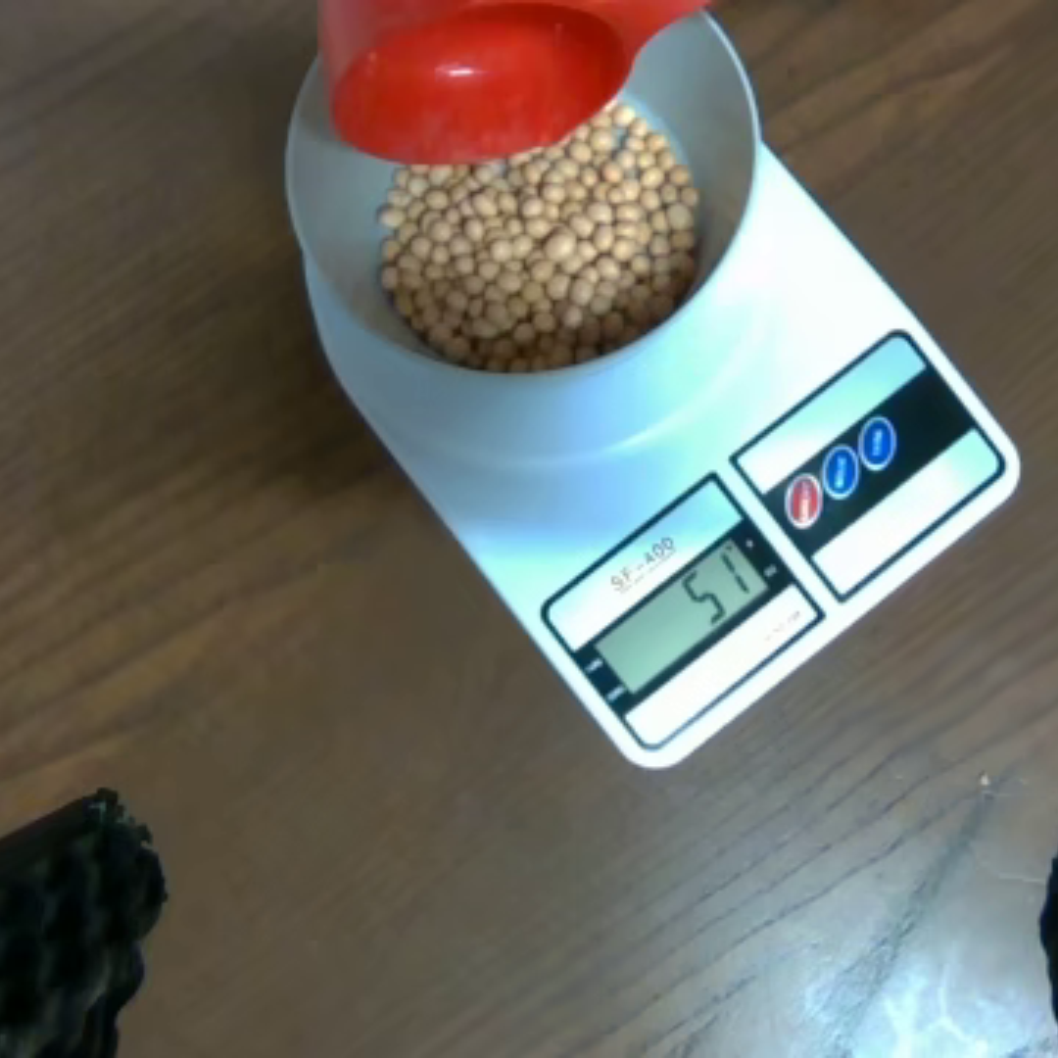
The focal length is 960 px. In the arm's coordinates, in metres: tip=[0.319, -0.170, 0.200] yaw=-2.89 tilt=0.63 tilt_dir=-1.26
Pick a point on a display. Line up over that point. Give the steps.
Display: pixel (695, 606)
Going straight down, the gripper lands at: (628, 757)
Gap right in the image ≈ 0.019 m
Gap up in the image ≈ 0.044 m
Image right, in the arm's axes = (cos(yaw), sin(yaw)) = (cos(-2.89), sin(-2.89)) = (-0.969, -0.249)
Image up, in the arm's axes = (-sin(yaw), cos(yaw)) = (0.249, -0.969)
Move = gap right × image right + gap up × image up = 0.019 × (-0.969, -0.249) + 0.044 × (0.249, -0.969) = (-0.007, -0.047) m
Goal = tip + move = (0.319, -0.170) + (-0.007, -0.047) = (0.312, -0.217) m
Distance to move = √((-0.007)² + (-0.047)²) = 0.048 m
Lined up already (within 0.02 m)? 0.048 ≥ 0.02, so no
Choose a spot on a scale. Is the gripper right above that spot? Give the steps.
Scale: pixel (695, 489)
Going straight down, the gripper lands at: (628, 757)
Gap right in the image ≈ 0.019 m
Gap up in the image ≈ 0.079 m
Image right, in the arm's axes = (cos(yaw), sin(yaw)) = (cos(-2.89), sin(-2.89)) = (-0.969, -0.249)
Image up, in the arm's axes = (-sin(yaw), cos(yaw)) = (0.249, -0.969)
Move = gap right × image right + gap up × image up = 0.019 × (-0.969, -0.249) + 0.079 × (0.249, -0.969) = (0.001, -0.081) m
Goal = tip + move = (0.319, -0.170) + (0.001, -0.081) = (0.320, -0.251) m
Distance to move = √(0.001² + (-0.081)²) = 0.081 m
Lined up (within 0.02 m)? 0.081 ≥ 0.02, so no
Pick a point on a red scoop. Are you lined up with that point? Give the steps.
Red scoop: pixel (465, 77)
Going straight down, the gripper lands at: (628, 757)
Gap right in the image ≈ -0.034 m
Gap up in the image ≈ 0.145 m
Image right, in the arm's axes = (cos(yaw), sin(yaw)) = (cos(-2.89), sin(-2.89)) = (-0.969, -0.249)
Image up, in the arm's axes = (-sin(yaw), cos(yaw)) = (0.249, -0.969)
Move = gap right × image right + gap up × image up = -0.034 × (-0.969, -0.249) + 0.145 × (0.249, -0.969) = (0.069, -0.132) m
Goal = tip + move = (0.319, -0.170) + (0.069, -0.132) = (0.388, -0.302) m
Distance to move = √(0.069² + (-0.132)²) = 0.149 m
Lined up (within 0.02 m)? 0.149 ≥ 0.02, so no
